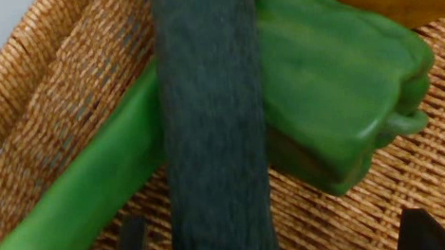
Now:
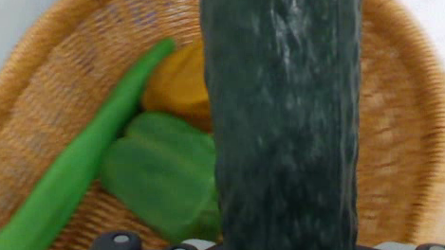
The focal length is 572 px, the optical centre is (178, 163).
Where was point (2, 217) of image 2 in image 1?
[80, 130]
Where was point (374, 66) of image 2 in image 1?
out of view
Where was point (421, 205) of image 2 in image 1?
out of view
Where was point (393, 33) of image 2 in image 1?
out of view
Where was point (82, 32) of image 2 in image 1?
out of view
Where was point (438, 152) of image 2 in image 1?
out of view
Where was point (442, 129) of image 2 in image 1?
out of view
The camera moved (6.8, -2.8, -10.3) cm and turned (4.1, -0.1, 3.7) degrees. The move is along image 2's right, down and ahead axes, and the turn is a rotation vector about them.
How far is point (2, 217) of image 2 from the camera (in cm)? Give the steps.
In image 1: (80, 130)
Lens distortion: small
Without the rotation = (80, 130) rotated by (-4.1, 0.1, -3.7) degrees = (81, 177)
Parallax in x = 81 − 2 = 79 px
Pixels from centre = 81 − 178 = -97 px
Depth = (focal length × move right − pixels from centre × move ahead) / parallax = (572 × 6.8 − (-97) × (-10.3)) / 79 = (3889.6 − 999.1) / 79 = 2890.5 / 79 = 36.6 cm
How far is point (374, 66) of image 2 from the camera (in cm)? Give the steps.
In image 1: out of view, so can't triangulate
Depth ≈ 35.8 cm
